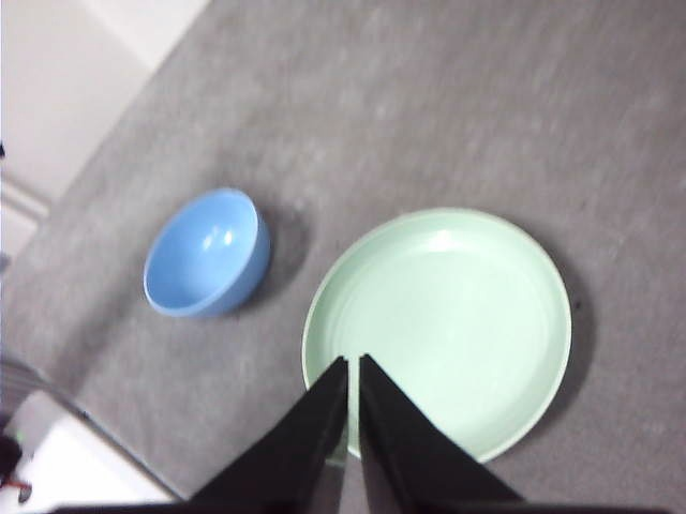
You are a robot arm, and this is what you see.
> How much do the fingers need to go left or right to get in line with the bowl at (206, 254)?
Around 15.7 cm to the left.
> How far must the end effector move forward until its tips are level with the bowl at (206, 254)?
Roughly 38.3 cm.
